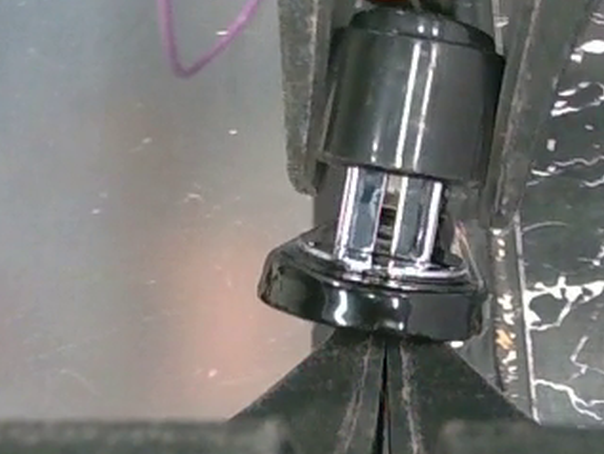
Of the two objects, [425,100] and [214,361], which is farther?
[214,361]

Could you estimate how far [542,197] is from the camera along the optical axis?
1.515 ft

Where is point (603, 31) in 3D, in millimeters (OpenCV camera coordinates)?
(199, -130, 471)

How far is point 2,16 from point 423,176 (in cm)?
65.0

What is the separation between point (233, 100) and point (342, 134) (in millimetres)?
459

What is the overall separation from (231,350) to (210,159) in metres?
0.140

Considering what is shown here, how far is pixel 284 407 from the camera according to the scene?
8.5 centimetres

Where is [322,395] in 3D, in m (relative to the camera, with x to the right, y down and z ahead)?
(0.003, 0.019, 0.088)

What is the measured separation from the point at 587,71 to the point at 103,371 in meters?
0.393

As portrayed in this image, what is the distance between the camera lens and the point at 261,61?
0.563 meters

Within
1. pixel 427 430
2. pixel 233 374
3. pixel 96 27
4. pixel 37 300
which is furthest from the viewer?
pixel 96 27

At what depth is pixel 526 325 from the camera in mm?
448

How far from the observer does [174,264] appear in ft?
1.808

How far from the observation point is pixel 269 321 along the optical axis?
513 millimetres

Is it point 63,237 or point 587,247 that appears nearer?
point 587,247

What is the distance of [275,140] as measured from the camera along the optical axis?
1.783 ft

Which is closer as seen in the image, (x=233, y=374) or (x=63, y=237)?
(x=233, y=374)

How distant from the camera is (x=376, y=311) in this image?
0.357 ft

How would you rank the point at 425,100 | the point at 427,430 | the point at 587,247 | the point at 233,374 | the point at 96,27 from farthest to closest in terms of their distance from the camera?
the point at 96,27 → the point at 233,374 → the point at 587,247 → the point at 425,100 → the point at 427,430

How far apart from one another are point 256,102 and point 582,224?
25.0cm

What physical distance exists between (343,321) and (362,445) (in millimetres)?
38

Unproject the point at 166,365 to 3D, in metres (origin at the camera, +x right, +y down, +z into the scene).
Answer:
(-0.092, 0.095, 0.535)

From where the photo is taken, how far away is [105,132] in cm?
60.1
